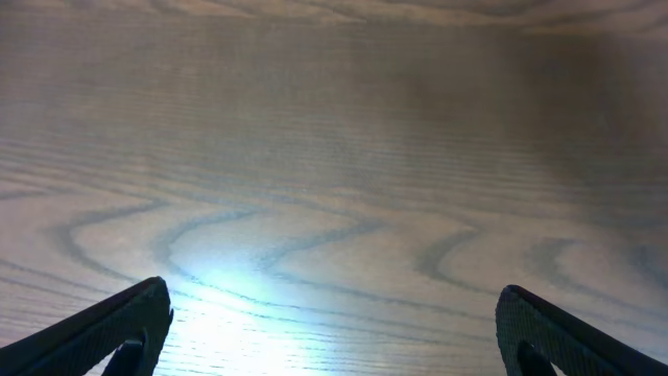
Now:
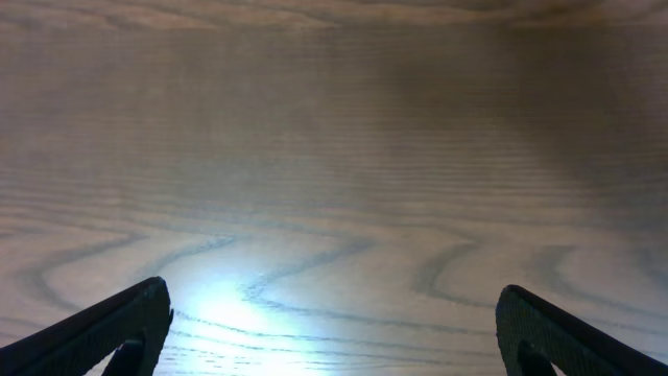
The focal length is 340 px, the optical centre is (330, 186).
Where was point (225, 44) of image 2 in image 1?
[257, 32]
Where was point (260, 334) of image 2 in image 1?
[268, 303]
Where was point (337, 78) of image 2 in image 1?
[358, 70]
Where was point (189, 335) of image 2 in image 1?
[201, 300]
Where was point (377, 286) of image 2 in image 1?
[383, 265]
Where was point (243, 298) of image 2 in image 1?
[255, 268]
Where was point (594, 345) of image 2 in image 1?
on the gripper
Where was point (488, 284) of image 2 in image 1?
[489, 271]
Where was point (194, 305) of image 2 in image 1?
[208, 272]
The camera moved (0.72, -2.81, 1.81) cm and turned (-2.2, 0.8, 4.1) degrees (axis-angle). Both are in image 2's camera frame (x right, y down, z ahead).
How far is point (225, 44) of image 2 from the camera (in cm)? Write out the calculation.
In image 1: (257, 32)
Lens distortion: small
Without the rotation = (257, 32) rotated by (2.2, -0.8, -4.1) degrees = (239, 21)
Parallax in y = 21 - 44 = -23 px
Pixels from centre = 21 - 186 = -165 px
Depth = (focal length * move down - pixels from centre * move ahead) / parallax = (340 * (-2.81) - (-165) * 1.81) / (-23) = (-955.4 - (-298.65)) / (-23) = -656.75 / (-23) = 28.6 cm
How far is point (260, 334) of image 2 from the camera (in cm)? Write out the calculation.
In image 1: (268, 303)
Lens distortion: small
Without the rotation = (268, 303) rotated by (2.2, -0.8, -4.1) degrees = (272, 293)
Parallax in y = 293 - 334 = -41 px
Pixels from centre = 293 - 186 = 107 px
Depth = (focal length * move down - pixels from centre * move ahead) / parallax = (340 * (-2.81) - 107 * 1.81) / (-41) = (-955.4 - 193.67) / (-41) = -1149.07 / (-41) = 28.0 cm
